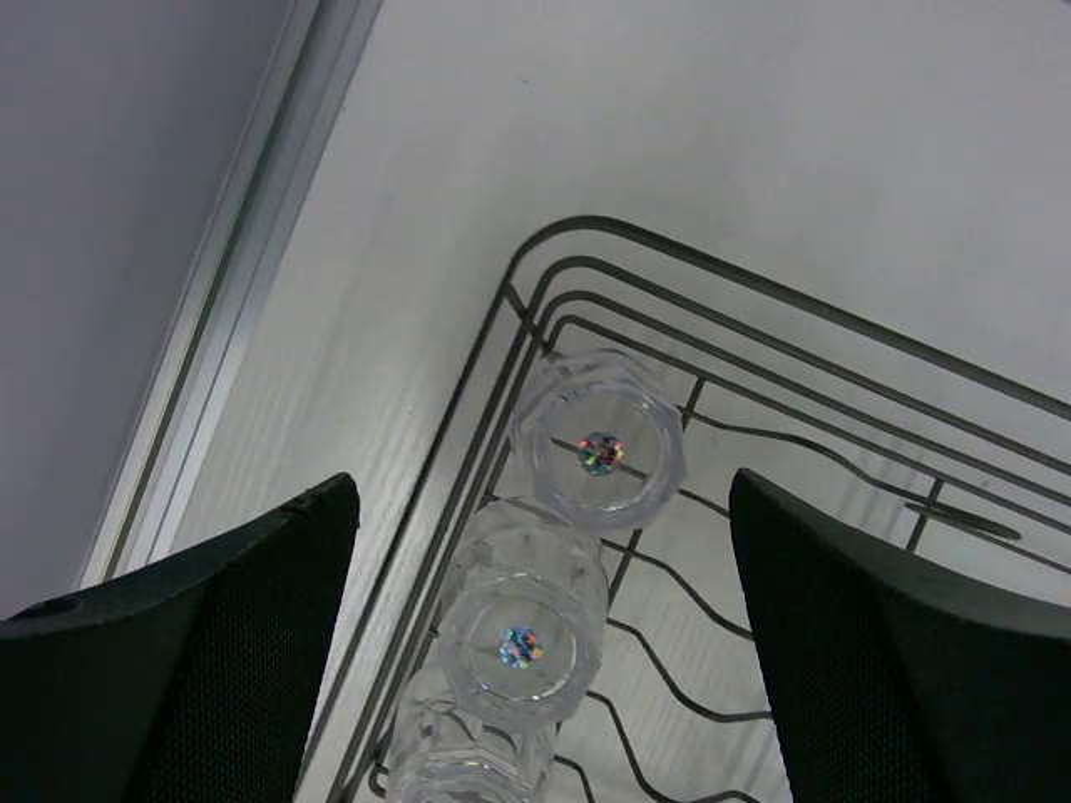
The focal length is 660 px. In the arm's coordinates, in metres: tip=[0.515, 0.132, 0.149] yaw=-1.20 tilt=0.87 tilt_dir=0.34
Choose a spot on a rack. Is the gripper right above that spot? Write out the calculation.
Rack: pixel (778, 377)
Where the gripper would land: (533, 465)
Offset right in the picture ~ 0.107 m
Offset up in the picture ~ 0.029 m
Picture right, in the arm's axes = (cos(yaw), sin(yaw)) = (cos(-1.20), sin(-1.20)) = (0.362, -0.932)
Picture up, in the arm's axes = (-sin(yaw), cos(yaw)) = (0.932, 0.362)
Move = offset right * picture right + offset up * picture up = 0.107 * (0.362, -0.932) + 0.029 * (0.932, 0.362) = (0.066, -0.089) m
New position = tip + move = (0.515, 0.132) + (0.066, -0.089) = (0.581, 0.043) m
Length of the move = sqrt(0.066**2 + (-0.089)**2) = 0.111 m
Lined up (within 0.02 m)? 0.111 >= 0.02, so no
